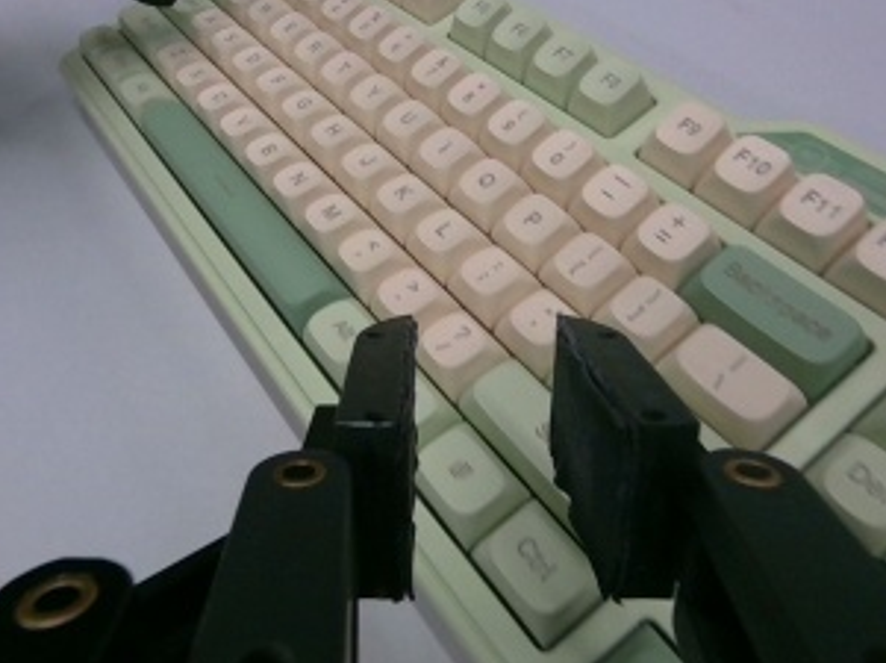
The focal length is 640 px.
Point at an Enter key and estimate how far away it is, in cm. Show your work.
Location: (781, 319)
Edges: (752, 350), (802, 284)
Span in the image = √((802 − 752)² + (350 − 284)²) = 83 px
True span ≈ 1.8 cm
Distance from the camera = focal length × true span / span in the image = 640 × 1.8 / 83 = 13.9 cm
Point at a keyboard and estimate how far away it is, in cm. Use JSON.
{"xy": [395, 154], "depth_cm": 19.5}
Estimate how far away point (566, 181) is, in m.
0.168
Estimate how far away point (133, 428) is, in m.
0.187
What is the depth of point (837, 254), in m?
0.146
